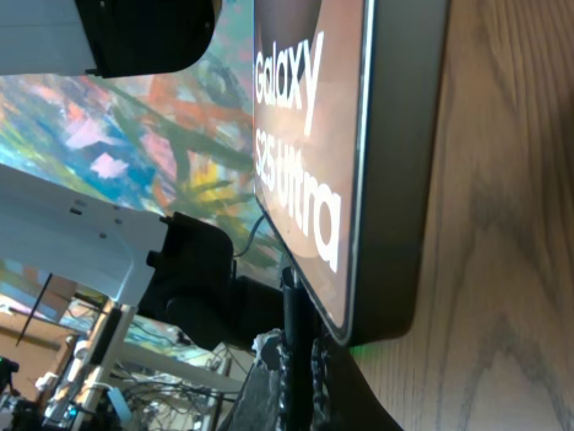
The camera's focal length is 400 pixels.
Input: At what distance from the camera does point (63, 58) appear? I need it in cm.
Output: 19.6
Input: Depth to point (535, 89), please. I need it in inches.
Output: 11.3
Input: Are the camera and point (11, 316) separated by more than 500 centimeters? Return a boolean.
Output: False
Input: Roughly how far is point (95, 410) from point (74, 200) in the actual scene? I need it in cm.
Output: 121.1
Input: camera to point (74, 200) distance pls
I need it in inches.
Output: 11.6
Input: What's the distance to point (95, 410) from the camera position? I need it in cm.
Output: 123.9
